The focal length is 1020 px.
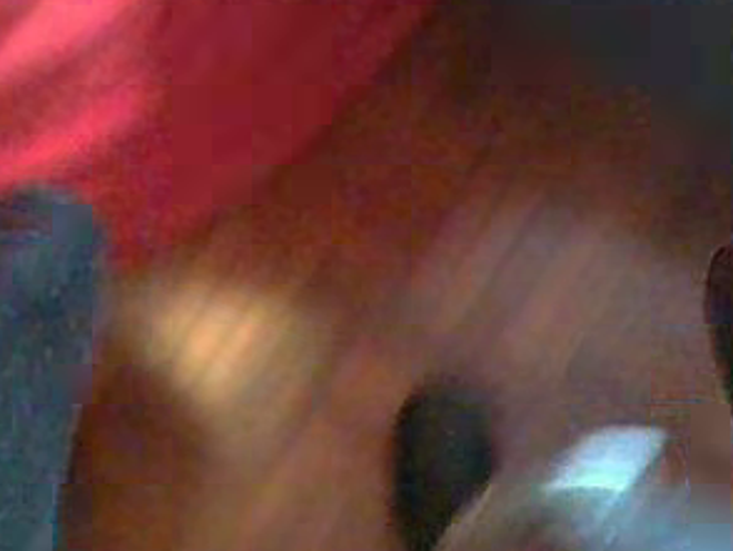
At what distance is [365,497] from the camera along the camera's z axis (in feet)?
2.169

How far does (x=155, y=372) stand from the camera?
66.7 centimetres

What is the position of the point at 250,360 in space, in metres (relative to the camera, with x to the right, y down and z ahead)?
(-0.078, 0.055, 0.667)

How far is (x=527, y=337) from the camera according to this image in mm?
669

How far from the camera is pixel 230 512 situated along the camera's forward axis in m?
0.660

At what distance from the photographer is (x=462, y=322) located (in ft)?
2.196

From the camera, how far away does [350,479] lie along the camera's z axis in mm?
662

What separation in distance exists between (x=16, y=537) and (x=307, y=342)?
1.952 feet

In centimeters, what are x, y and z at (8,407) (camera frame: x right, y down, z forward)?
(-2.6, 0.9, 7.1)

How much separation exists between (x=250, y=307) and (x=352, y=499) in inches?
5.57

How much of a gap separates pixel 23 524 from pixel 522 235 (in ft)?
2.016

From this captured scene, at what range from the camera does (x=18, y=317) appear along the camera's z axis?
74 mm

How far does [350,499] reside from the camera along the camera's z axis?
2.168 ft

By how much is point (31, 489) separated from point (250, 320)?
0.595 m

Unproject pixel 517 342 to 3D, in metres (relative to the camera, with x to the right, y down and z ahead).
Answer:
(0.097, 0.044, 0.668)

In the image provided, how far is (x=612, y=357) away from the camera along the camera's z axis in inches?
26.28
